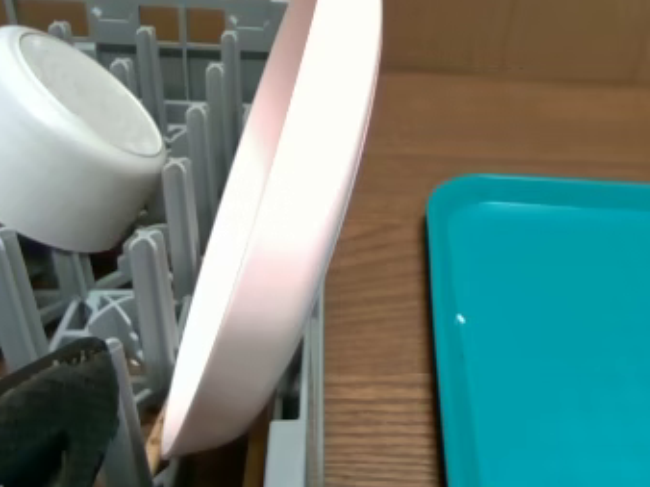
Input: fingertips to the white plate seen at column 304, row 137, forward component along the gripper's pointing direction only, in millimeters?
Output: 58 millimeters.
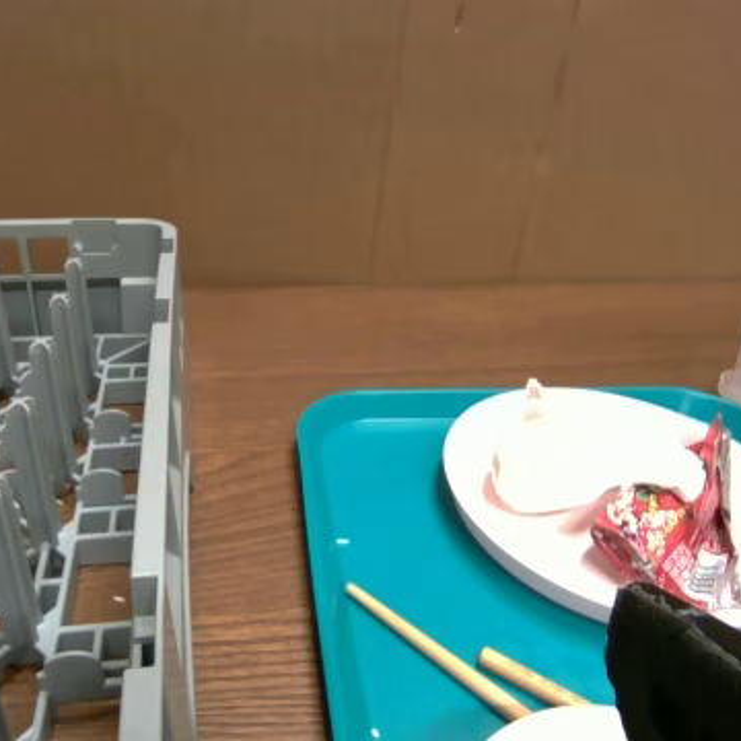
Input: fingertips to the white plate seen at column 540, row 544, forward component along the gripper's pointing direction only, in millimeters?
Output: 190 millimeters.
